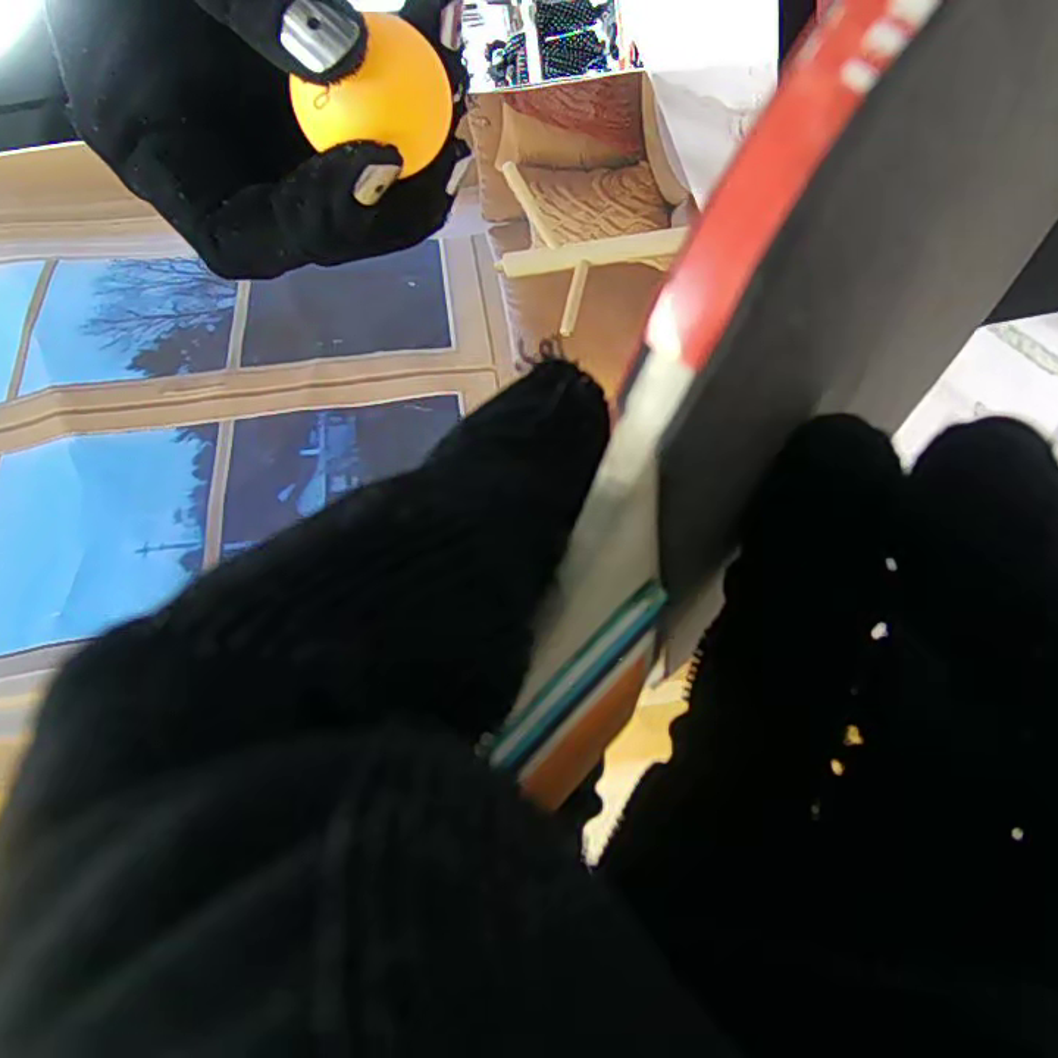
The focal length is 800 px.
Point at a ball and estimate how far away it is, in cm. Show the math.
Location: (382, 105)
Endpoints: (327, 149), (436, 55)
Size in the image = √((436 - 327)² + (149 - 55)²) = 144 px
Physical size ≈ 3.6 cm
Distance = focal length · physical size / size in the image = 800 · 3.6 / 144 = 20.0 cm
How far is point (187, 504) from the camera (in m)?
0.707
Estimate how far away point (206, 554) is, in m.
0.673
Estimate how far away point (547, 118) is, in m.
1.077
